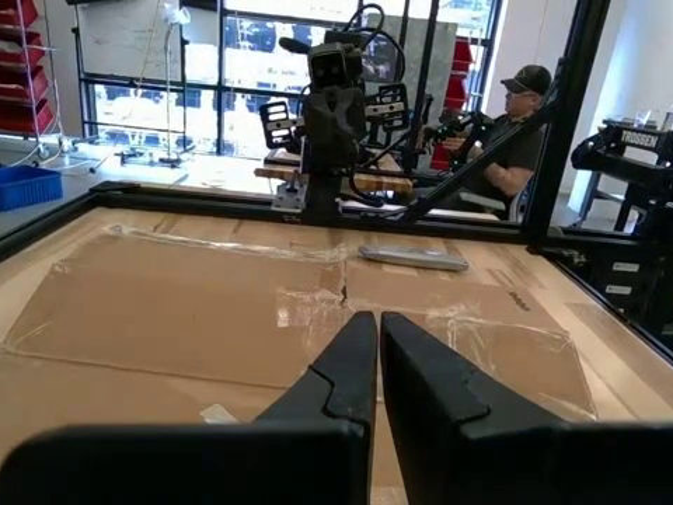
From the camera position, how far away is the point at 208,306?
44.2 cm

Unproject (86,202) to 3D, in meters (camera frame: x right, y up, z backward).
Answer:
(-0.385, 0.077, -0.698)

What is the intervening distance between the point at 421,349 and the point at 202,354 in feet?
1.05

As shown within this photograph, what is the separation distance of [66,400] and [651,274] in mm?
914

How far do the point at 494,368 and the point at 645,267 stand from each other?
0.60 meters

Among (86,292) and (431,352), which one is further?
(86,292)

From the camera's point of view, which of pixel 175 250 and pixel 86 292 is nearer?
pixel 86 292

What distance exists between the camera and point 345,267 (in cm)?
57.8

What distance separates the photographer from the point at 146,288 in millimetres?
461

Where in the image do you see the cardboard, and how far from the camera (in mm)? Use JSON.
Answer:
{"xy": [226, 309], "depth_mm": 440}

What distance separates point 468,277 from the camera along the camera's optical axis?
59.5 cm

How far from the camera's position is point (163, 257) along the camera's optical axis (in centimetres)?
53.2

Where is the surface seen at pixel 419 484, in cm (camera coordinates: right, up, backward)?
(1.4, -3.8, -7.4)

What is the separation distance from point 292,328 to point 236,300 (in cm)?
7.4

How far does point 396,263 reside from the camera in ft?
1.99

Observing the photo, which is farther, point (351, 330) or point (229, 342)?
point (229, 342)

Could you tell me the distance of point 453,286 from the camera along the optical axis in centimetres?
56.0

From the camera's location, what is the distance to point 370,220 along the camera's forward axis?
2.488 feet
